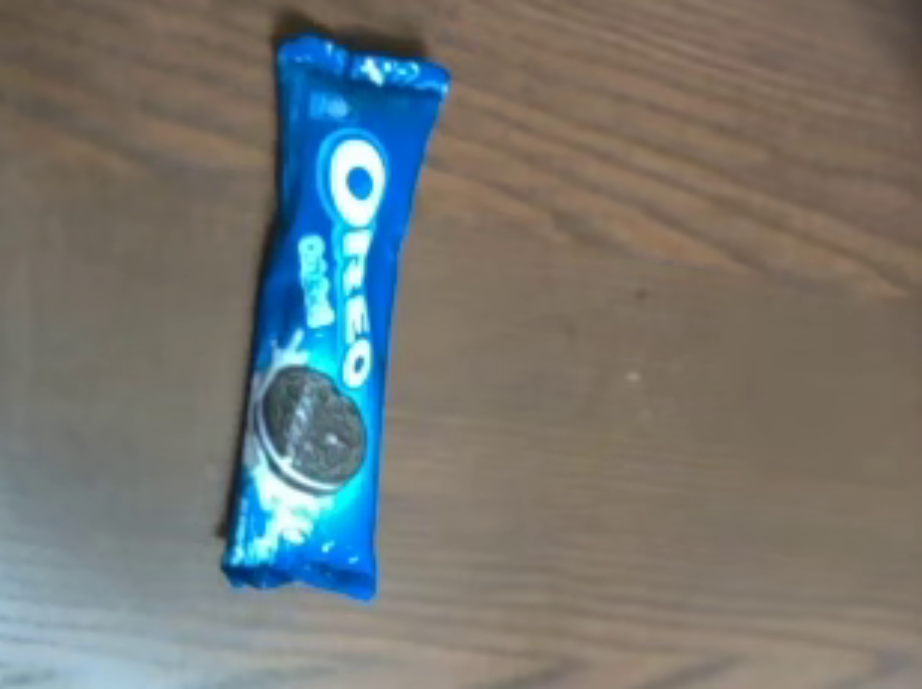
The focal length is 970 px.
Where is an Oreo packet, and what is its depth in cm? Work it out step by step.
Position in the image: (359, 99)
Endpoints: (308, 583), (365, 55)
Span in pixels = sqrt((365 - 308)**2 + (583 - 55)**2) = 531 px
Actual span ~ 19.3 cm
Distance from the camera = focal length * actual span / span in pixels = 970 * 19.3 / 531 = 35.3 cm
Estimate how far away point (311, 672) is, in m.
0.385
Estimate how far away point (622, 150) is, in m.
0.407
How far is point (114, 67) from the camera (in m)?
0.339
